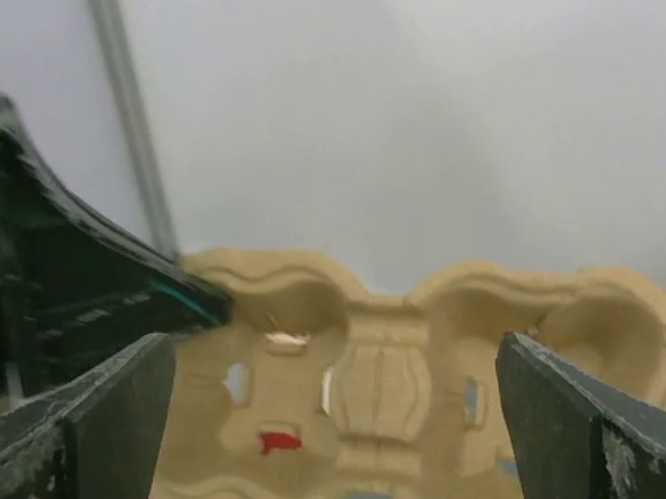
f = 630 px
Query: How much approach distance remains between the fingertips and the brown pulp cup carrier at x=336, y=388?
Options: 142mm | 29mm | 65mm
Result: 29mm
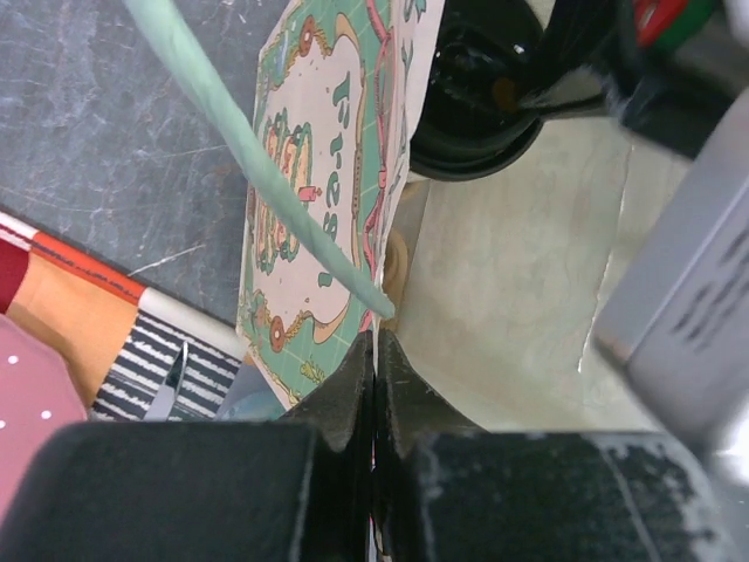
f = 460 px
Query: How much approach distance remains between the fingertips and the pink dotted plate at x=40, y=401?
Options: 76mm | 126mm
Result: 76mm
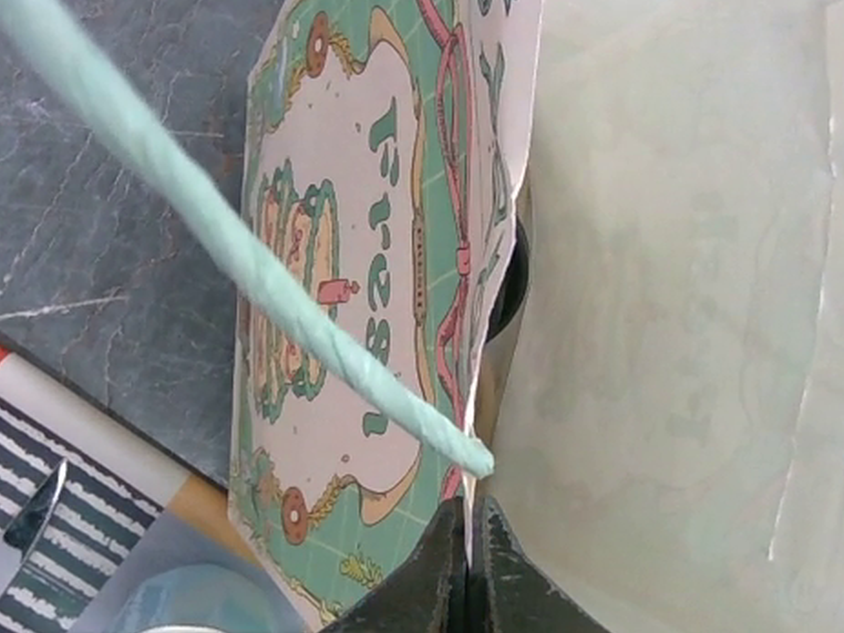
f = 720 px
Query: How much approach distance remains between the fingertips and the paper bag at x=711, y=471?
Options: 24mm | 49mm | 12mm
Result: 49mm
